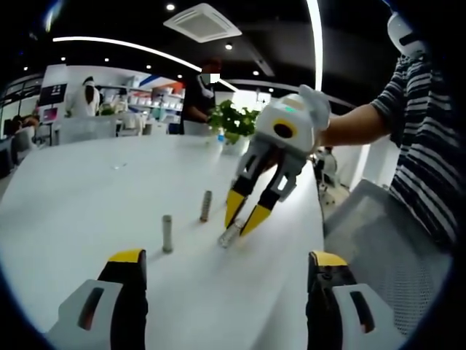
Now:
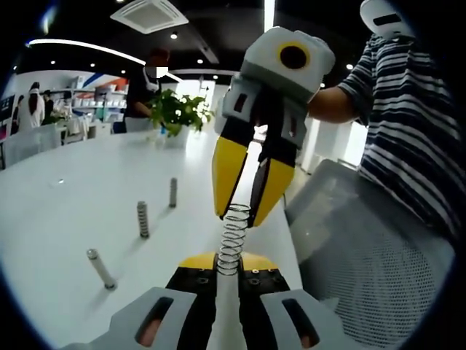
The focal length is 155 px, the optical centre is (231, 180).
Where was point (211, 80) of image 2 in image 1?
[267, 93]
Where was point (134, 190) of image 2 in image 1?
[195, 184]
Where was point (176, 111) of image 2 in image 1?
[235, 122]
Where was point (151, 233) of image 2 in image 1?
[209, 219]
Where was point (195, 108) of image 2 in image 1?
[253, 120]
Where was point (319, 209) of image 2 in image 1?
[352, 224]
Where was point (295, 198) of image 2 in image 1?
[334, 213]
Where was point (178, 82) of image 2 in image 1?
[234, 92]
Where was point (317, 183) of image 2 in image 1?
[354, 201]
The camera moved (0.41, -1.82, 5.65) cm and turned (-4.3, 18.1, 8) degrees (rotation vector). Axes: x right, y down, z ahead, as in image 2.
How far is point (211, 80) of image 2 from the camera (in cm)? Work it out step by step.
In image 1: (267, 93)
Lens distortion: too large to triangulate
Estimated depth ≈ 452.8 cm
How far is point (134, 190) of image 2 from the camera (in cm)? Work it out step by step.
In image 1: (195, 184)
Lens distortion: too large to triangulate
Estimated depth ≈ 30.3 cm
